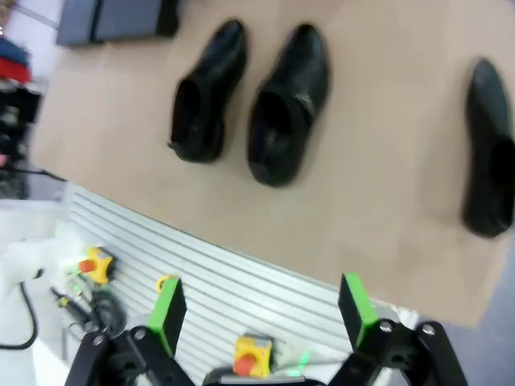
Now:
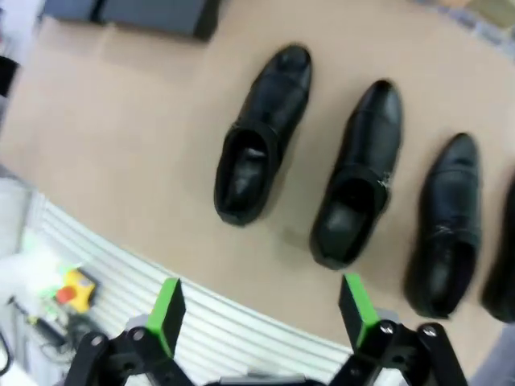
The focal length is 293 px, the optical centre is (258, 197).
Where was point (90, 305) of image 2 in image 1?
[109, 278]
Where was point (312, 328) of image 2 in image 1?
[275, 257]
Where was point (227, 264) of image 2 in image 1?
[197, 204]
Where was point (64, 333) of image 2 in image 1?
[89, 310]
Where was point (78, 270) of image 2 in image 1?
[99, 248]
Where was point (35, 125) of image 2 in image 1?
[59, 128]
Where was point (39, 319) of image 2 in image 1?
[69, 301]
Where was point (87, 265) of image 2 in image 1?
[107, 245]
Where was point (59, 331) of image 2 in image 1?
[85, 309]
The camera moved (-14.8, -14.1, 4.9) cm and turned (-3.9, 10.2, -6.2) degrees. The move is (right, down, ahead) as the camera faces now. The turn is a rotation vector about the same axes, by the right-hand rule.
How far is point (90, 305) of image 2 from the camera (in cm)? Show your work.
Same point in image 1: (109, 278)
Lens distortion: too large to triangulate
Estimated depth ≈ 63.6 cm
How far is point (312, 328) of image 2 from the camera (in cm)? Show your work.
Same point in image 1: (275, 257)
Lens distortion: too large to triangulate
Estimated depth ≈ 41.8 cm
